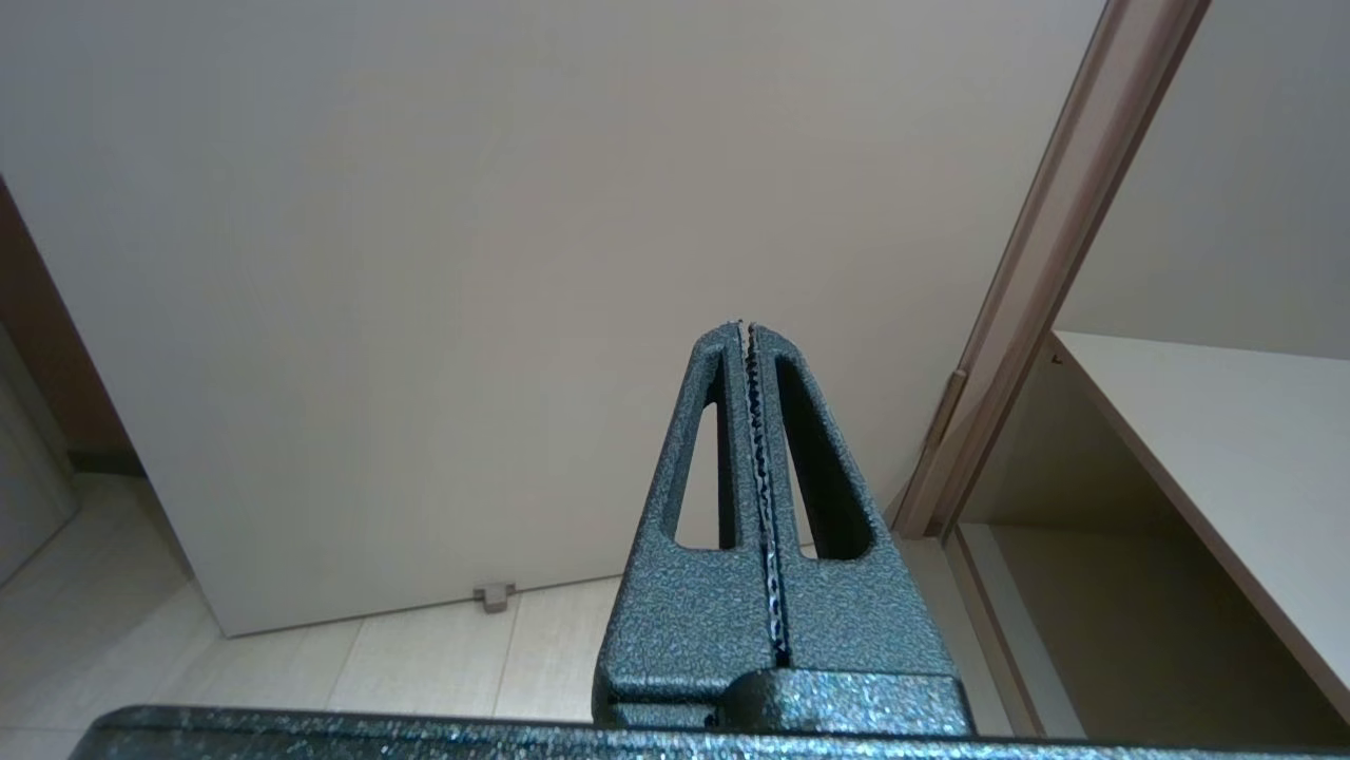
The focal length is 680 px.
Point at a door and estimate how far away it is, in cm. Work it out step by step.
Location: (474, 263)
Edge pixels: (73, 317), (975, 317)
Size in the image = 975 - 73 = 902 px
Real size ≈ 85.6 cm
Distance = focal length · real size / size in the image = 680 · 85.6 / 902 = 64.5 cm
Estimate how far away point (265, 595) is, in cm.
76.4
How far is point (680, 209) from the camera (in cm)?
62.1
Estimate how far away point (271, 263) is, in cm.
56.3
